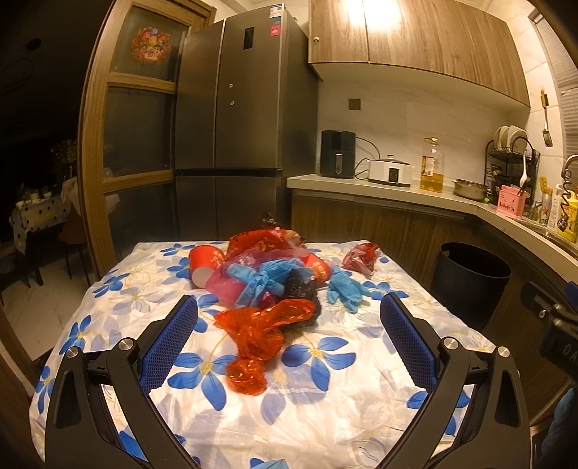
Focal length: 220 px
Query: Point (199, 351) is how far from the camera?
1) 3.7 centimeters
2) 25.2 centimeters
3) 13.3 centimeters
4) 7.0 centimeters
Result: 2
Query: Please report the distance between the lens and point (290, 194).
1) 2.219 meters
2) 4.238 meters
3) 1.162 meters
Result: 3
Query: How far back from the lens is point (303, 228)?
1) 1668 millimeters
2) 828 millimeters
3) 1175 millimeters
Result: 3
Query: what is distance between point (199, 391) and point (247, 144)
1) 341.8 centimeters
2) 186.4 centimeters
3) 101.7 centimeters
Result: 3
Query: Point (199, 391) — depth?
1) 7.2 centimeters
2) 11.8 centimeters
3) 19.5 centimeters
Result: 3
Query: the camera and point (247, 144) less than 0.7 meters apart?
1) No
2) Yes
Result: 1
